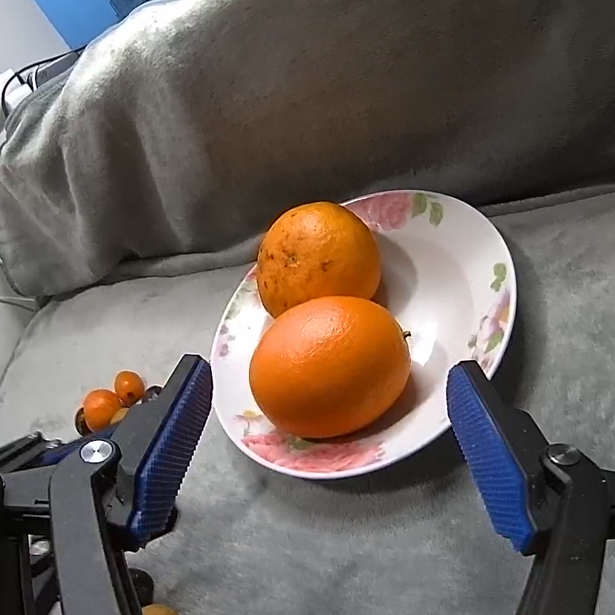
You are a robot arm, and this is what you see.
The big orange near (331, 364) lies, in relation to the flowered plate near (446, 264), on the left side of it in the image.
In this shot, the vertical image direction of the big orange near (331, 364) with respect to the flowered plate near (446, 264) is down.
